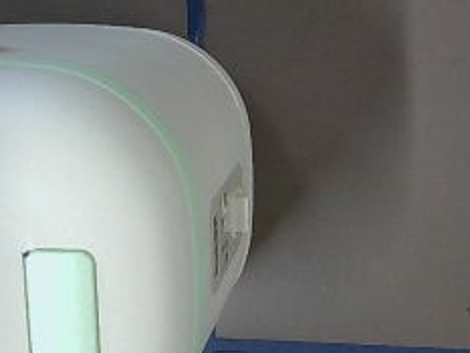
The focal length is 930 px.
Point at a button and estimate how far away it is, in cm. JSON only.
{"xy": [59, 279], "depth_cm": 33.3}
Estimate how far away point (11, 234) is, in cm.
33.2
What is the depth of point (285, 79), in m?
0.499
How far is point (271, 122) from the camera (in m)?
0.506
